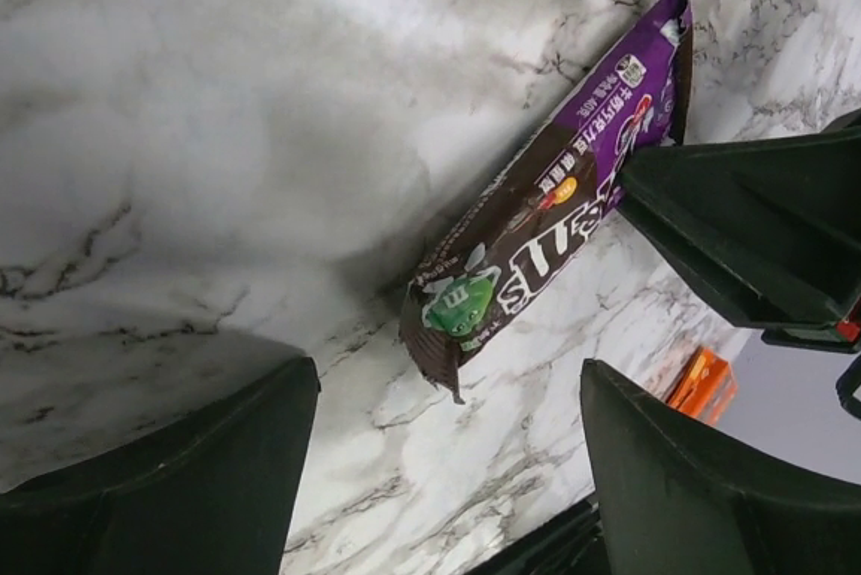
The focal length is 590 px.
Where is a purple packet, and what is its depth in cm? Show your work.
Location: (536, 214)
Edges: (415, 362), (690, 36)
Apparent span = √((690 - 415)² + (362 - 36)²) = 426 px
Actual span ≈ 12.7 cm
Depth = focal length · actual span / apparent span = 590 · 12.7 / 426 = 17.6 cm
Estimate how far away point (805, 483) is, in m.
0.072
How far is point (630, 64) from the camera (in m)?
0.165
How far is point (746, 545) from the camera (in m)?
0.061
